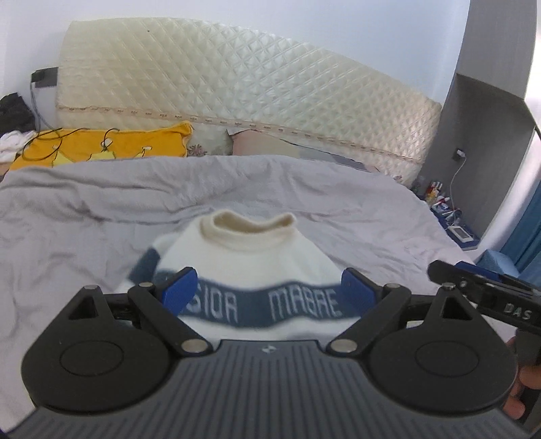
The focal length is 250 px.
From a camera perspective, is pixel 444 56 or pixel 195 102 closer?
pixel 195 102

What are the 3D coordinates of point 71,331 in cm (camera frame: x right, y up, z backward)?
(-6.3, -3.7, -5.4)

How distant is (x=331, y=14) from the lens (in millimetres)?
790

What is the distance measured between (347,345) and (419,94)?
130.9 cm

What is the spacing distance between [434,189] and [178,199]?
137.2cm

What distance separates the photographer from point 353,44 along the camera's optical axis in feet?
2.895

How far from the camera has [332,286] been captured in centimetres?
50.5

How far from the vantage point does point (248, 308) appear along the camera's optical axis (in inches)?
16.41

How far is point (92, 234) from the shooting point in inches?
17.85

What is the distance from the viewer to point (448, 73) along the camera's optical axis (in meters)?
0.982

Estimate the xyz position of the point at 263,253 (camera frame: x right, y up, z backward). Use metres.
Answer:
(-0.019, -0.086, -0.538)

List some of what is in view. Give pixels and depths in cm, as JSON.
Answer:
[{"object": "quilted cream headboard", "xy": [237, 91], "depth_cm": 83.4}, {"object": "cream sweater", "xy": [249, 260], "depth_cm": 51.4}, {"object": "cluttered blue bedside stand", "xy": [449, 215], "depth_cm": 121.1}, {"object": "grey bedspread", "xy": [85, 215], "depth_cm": 47.3}, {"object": "yellow pillow", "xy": [111, 146], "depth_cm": 65.8}]

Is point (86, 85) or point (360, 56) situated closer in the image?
point (86, 85)

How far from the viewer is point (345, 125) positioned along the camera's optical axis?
99.4 centimetres

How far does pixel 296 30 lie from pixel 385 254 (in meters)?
0.883

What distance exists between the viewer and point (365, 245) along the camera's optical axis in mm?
678

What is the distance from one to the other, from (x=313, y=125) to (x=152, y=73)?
648 millimetres
